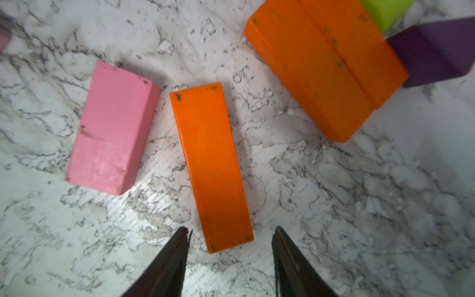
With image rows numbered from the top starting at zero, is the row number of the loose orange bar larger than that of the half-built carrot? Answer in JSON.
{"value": "yes"}
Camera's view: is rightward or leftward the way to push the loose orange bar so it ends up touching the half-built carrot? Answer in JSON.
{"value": "rightward"}
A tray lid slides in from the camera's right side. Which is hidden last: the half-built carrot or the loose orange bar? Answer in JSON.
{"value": "the loose orange bar"}
